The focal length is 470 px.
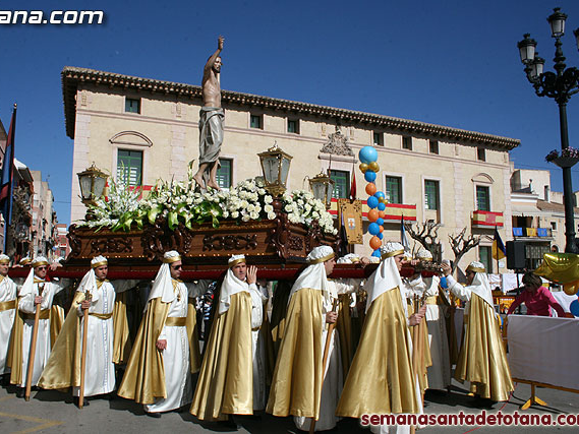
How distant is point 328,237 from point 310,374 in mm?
2839

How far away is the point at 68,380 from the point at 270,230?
3.55 m

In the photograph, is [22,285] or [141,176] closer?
[22,285]

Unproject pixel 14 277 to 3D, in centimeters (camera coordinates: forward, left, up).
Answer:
(816, 481, -107)

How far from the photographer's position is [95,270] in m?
6.55

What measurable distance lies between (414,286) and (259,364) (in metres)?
2.20

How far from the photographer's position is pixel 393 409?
447 cm

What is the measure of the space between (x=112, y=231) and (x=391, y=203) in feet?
77.1

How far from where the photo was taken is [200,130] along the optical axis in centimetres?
755

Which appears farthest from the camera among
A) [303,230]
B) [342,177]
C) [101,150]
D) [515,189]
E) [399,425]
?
[515,189]

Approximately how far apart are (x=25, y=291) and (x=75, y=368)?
1.73 m

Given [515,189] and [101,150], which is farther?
[515,189]

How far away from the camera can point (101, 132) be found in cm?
2261

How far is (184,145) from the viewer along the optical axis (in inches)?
953

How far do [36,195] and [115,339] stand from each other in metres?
50.1

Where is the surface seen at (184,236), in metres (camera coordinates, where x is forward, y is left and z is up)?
(6.46, 1.44, -0.26)

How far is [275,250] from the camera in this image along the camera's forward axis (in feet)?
19.2

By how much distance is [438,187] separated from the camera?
1201 inches

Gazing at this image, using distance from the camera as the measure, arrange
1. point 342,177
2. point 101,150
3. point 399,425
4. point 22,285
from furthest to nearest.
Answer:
point 342,177, point 101,150, point 22,285, point 399,425

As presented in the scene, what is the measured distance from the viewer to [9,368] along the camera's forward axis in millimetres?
7646

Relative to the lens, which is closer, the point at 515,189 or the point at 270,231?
the point at 270,231

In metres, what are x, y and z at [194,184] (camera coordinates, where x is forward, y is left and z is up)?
(7.90, 1.59, 0.55)

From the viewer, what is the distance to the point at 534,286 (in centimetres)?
741
